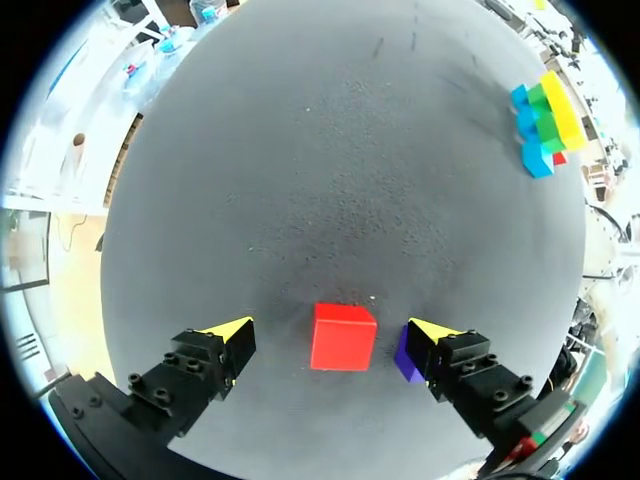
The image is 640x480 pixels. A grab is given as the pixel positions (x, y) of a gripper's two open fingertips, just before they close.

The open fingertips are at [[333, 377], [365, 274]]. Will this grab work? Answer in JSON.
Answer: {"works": true}

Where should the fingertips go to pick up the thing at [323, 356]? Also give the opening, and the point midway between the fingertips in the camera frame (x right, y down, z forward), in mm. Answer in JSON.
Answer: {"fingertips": [[292, 325], [380, 332]], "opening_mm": 54, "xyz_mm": [5, 51, 118]}

